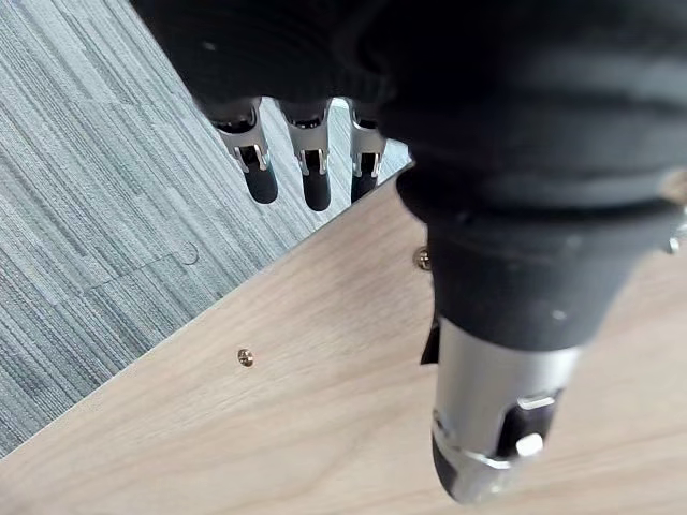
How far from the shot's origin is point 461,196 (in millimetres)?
46

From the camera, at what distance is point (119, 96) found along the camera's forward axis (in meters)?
1.01

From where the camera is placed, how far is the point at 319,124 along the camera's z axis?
0.15m

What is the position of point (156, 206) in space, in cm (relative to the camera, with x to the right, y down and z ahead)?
(-55.7, -17.4, 92.2)

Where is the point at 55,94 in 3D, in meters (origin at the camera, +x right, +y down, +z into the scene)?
(-0.772, -0.449, 0.835)

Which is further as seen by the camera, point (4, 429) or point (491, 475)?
point (4, 429)

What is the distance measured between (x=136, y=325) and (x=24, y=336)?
0.615 ft

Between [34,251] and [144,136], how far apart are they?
52.0cm

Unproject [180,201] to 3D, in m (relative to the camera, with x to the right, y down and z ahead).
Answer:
(-0.531, -0.206, 1.007)

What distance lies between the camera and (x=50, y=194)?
2.367 ft

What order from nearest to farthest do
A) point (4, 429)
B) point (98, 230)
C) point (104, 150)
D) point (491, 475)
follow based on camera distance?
1. point (491, 475)
2. point (4, 429)
3. point (98, 230)
4. point (104, 150)

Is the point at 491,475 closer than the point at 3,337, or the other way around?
the point at 491,475

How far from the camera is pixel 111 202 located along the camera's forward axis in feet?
2.70

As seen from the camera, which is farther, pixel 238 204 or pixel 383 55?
pixel 238 204

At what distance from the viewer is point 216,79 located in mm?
68

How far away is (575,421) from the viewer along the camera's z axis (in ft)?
0.25

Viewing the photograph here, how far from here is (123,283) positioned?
75.6 centimetres

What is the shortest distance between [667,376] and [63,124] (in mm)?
1160

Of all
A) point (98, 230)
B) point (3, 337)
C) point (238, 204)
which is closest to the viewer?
point (3, 337)

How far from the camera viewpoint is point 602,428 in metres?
0.07

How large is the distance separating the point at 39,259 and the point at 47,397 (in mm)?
276
